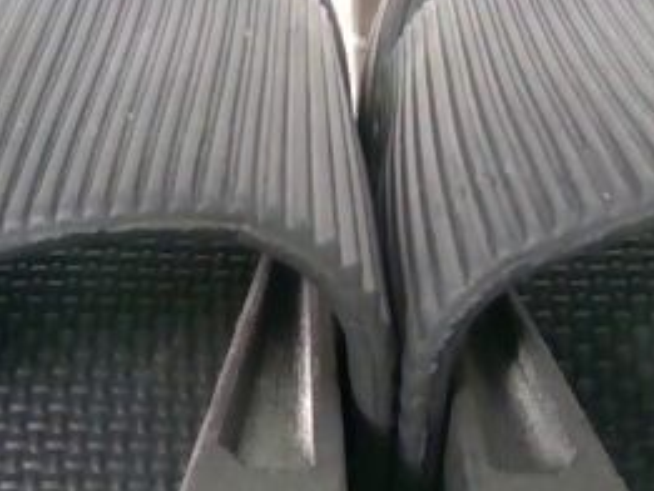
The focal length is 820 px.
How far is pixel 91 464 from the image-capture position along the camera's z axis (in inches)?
4.11

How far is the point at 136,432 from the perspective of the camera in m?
0.11

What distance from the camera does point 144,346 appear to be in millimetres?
114

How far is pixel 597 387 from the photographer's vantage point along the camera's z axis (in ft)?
0.37

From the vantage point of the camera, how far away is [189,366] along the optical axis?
0.363 ft

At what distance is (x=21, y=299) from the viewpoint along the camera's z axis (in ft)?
0.39

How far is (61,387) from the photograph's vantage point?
0.368 ft

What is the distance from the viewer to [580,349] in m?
0.11

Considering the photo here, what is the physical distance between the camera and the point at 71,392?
0.11 m
